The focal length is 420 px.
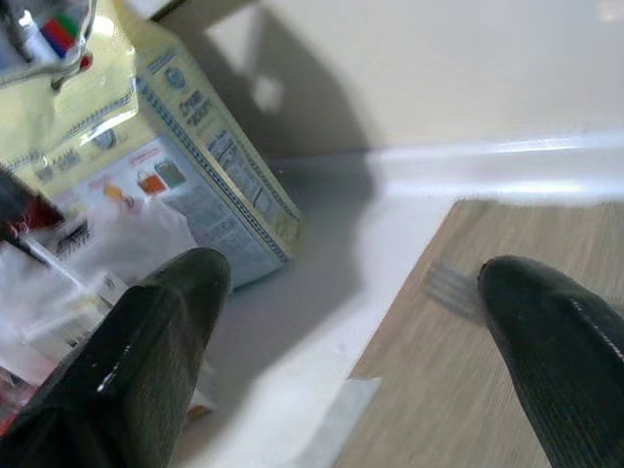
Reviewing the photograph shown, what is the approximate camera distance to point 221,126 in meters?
0.319

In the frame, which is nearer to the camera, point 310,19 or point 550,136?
point 550,136

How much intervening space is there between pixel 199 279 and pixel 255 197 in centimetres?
25.4

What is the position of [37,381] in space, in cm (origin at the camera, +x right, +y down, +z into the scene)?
(-15.4, 8.3, 23.3)

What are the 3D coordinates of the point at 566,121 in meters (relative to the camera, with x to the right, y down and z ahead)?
(0.152, -0.067, 0.242)

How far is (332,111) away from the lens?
35.0 cm

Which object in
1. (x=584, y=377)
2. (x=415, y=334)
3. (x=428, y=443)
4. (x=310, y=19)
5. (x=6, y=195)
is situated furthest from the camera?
(x=6, y=195)

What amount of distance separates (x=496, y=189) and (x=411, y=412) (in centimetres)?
16.3

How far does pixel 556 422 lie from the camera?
72 mm

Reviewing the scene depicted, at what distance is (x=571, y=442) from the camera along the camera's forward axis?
0.068 m

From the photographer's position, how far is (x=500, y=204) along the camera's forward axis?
278 millimetres

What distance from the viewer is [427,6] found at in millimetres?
241

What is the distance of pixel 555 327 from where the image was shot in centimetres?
7.0

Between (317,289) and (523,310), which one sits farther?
(317,289)

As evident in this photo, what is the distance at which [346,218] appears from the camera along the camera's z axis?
36.1cm

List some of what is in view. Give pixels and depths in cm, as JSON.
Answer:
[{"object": "blurred fork", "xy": [452, 292], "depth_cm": 24.3}]

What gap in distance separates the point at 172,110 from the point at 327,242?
15.8cm

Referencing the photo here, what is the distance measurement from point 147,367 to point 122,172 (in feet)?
0.851
